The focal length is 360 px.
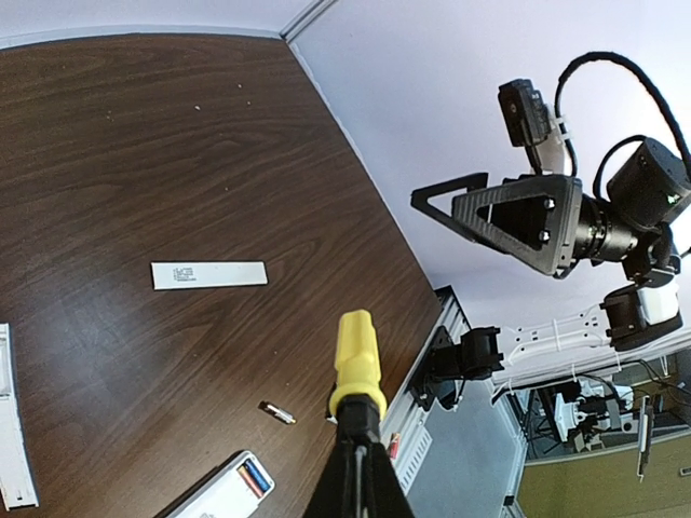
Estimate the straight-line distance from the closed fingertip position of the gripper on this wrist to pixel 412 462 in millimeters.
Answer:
535

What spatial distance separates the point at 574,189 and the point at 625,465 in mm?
2961

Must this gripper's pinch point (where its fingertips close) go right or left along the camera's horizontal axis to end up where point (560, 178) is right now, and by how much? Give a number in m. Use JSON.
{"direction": "right", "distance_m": 0.129}

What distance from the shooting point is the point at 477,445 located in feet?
2.37

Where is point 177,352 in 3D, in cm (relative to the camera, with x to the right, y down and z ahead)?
(-18.3, 8.5, 33.7)

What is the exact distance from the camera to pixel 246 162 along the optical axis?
0.50 metres

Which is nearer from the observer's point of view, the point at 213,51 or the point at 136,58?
the point at 136,58

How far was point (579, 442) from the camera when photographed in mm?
3037

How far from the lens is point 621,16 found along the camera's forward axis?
0.42 metres

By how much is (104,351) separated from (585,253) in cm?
43.8

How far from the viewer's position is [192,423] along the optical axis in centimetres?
32.1

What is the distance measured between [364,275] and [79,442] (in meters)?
0.49

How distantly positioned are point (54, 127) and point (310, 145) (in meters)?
0.43

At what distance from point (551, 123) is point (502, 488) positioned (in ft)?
2.86

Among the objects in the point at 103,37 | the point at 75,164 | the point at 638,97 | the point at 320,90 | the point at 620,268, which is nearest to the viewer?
the point at 75,164

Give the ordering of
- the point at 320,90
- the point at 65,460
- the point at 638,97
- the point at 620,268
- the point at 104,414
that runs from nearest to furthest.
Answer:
the point at 65,460 < the point at 104,414 < the point at 638,97 < the point at 620,268 < the point at 320,90

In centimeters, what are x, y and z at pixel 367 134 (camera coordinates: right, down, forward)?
(2.6, -29.7, 76.2)

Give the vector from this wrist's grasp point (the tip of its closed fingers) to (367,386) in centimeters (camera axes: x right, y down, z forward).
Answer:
(0.3, -1.5, 2.1)

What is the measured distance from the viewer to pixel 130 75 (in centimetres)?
37.6

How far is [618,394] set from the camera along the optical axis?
71.1 cm

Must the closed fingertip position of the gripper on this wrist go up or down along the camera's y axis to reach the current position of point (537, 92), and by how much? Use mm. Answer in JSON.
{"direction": "up", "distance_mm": 189}

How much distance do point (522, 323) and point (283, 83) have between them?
2.425 ft

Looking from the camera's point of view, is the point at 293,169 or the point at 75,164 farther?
the point at 293,169

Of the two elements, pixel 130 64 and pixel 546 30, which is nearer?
pixel 130 64

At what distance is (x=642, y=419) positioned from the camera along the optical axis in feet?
1.83

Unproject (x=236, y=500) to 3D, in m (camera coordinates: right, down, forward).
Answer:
(-0.121, 0.235, 0.306)

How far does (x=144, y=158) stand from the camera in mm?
369
